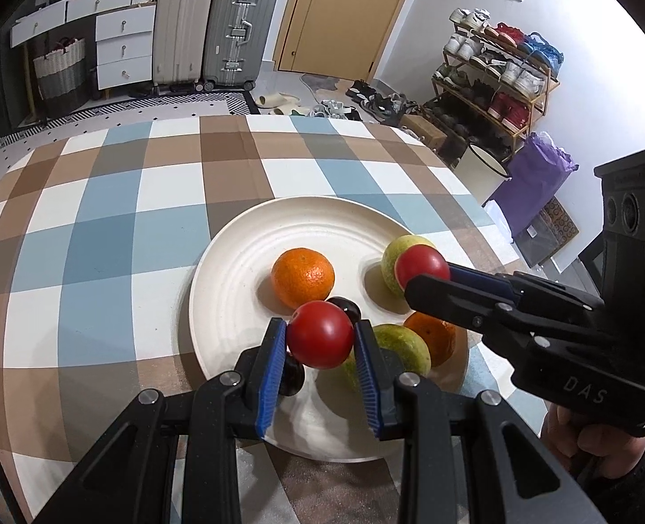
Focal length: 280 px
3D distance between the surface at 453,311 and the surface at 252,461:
0.135m
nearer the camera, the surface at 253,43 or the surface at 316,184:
the surface at 316,184
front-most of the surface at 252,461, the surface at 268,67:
the surface at 252,461
